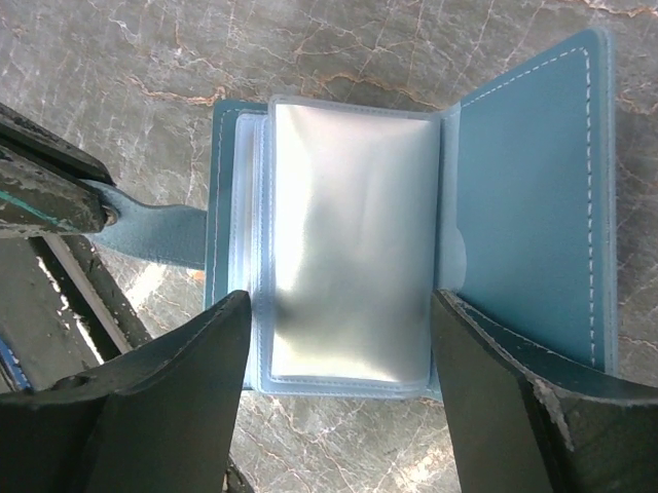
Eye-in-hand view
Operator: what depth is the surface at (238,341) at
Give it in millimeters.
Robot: 129 mm.
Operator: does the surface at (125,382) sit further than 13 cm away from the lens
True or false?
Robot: False.
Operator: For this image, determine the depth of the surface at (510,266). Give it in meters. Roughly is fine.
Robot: 0.11 m.
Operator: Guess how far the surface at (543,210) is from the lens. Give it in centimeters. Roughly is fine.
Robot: 10 cm.
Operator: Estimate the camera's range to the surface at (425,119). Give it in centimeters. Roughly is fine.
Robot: 14 cm.
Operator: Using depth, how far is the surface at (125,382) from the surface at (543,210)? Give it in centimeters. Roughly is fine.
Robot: 9 cm.
